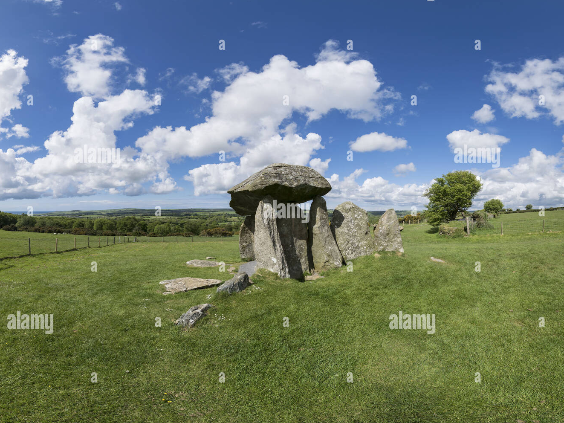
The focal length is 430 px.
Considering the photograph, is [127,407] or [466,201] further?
[466,201]

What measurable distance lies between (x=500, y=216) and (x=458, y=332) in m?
48.5

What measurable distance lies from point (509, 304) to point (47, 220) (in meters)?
37.1

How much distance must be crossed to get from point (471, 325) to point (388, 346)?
9.21 feet

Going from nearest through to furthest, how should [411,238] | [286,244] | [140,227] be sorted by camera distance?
[286,244] → [411,238] → [140,227]

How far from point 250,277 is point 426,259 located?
287 inches

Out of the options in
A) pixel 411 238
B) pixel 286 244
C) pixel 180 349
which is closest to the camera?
pixel 180 349

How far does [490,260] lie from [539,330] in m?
5.71

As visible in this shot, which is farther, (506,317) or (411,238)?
(411,238)

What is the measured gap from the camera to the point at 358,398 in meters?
10.6

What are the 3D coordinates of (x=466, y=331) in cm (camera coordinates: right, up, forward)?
(551, -361, 1286)

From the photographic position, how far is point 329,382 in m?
11.2

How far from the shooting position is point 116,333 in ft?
43.1

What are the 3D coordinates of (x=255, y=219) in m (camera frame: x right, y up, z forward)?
(-0.98, -0.36, 16.87)

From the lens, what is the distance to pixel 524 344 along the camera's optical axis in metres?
12.2

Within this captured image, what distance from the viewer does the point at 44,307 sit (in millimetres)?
14871

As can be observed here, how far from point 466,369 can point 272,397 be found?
5.17 m

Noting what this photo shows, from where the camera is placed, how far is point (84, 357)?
12.0m

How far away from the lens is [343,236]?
59.7 feet

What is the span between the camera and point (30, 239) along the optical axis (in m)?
27.4

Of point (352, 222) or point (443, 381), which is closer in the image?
point (443, 381)

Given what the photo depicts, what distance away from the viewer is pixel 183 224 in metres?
46.2

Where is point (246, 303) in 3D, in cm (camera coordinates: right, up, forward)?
(-115, -307, 1438)
